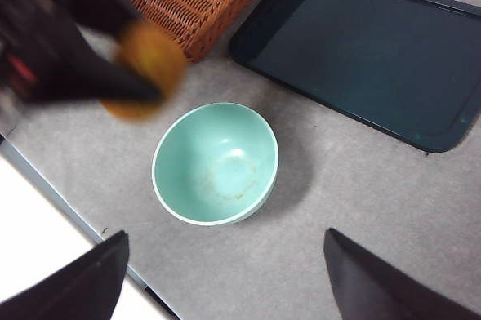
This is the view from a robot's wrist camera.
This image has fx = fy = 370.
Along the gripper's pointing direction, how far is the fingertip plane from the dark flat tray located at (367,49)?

30 cm

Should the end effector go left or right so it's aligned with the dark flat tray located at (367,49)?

right

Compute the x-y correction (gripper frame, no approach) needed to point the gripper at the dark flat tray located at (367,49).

15 cm right / 3 cm up

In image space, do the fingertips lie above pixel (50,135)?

no

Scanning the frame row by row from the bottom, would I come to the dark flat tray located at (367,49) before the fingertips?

no

